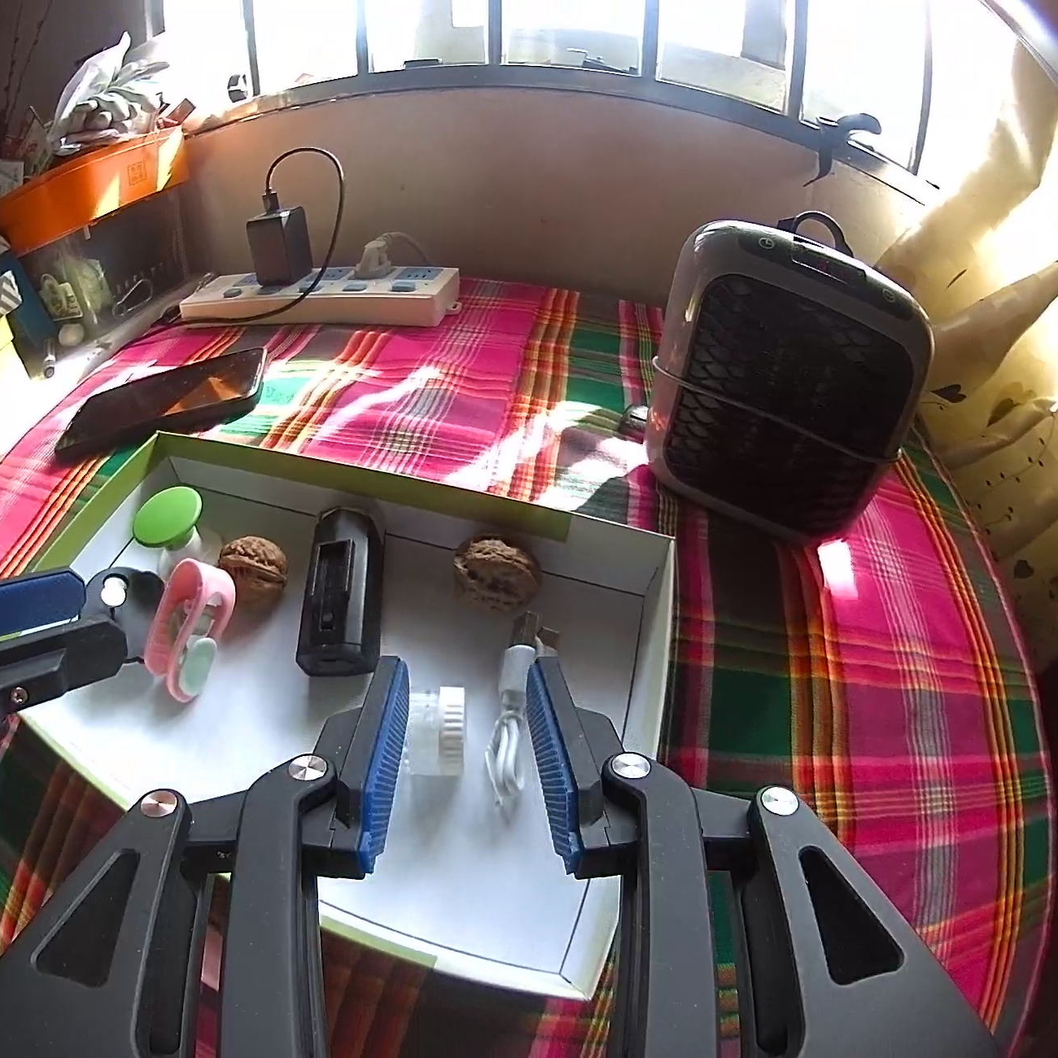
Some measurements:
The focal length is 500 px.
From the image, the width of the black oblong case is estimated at 2.8 centimeters.
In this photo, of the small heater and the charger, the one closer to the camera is the small heater.
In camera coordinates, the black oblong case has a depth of 16.7 centimeters.
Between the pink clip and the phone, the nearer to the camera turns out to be the pink clip.
